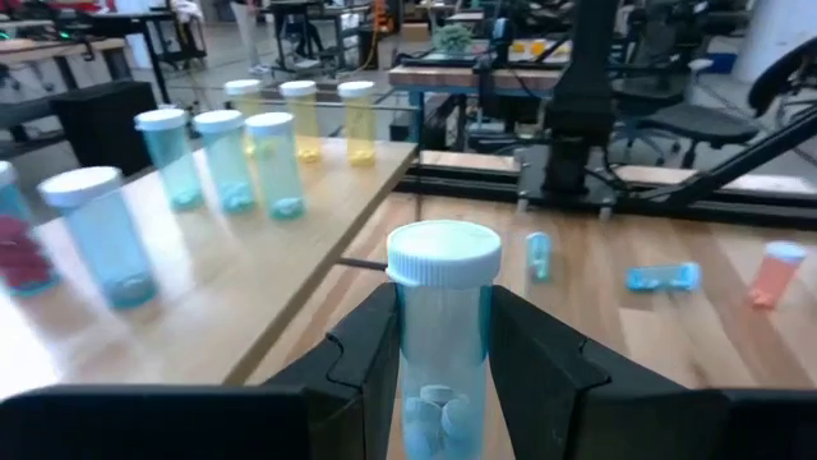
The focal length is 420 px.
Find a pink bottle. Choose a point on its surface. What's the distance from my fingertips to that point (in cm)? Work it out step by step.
Where the fingertips would meet: at (449, 305), depth ≈ 11.0 cm
Pink bottle: at (784, 256), depth ≈ 36.0 cm
Ahead = object depth − fingertip depth = 36.0 − 11.0 = 25.0 cm
Right of the fingertips ≈ 31.8 cm
Down from the fingertips ≈ 0.1 cm
Total distance = √(ahead² + right² + down²) = √(25.0² + 31.8² + 0.1²) = 40.5 cm
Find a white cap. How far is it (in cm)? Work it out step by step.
Location: (443, 251)
Edges: (388, 254), (499, 254)
Size in pixels = 499 − 388 = 111 px
Physical size ≈ 2.7 cm
Depth = focal length × physical size / size in pixels = 420 × 2.7 / 111 = 10.2 cm
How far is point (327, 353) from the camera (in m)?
0.068
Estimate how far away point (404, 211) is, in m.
0.575
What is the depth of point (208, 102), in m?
3.873
